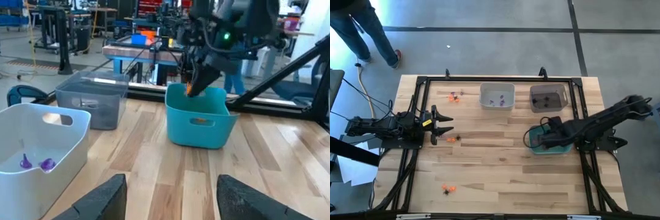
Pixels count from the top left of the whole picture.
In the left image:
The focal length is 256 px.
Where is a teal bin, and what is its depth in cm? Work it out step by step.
Pixel: (196, 126)
Edge pixels: (166, 113), (236, 120)
Apparent span = √((236 − 166)² + (120 − 113)²) = 70 px
True span ≈ 13.2 cm
Distance from the camera = focal length × true span / apparent span = 256 × 13.2 / 70 = 48.3 cm
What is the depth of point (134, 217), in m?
0.335
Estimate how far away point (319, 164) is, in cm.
49.5
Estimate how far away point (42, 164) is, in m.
0.411
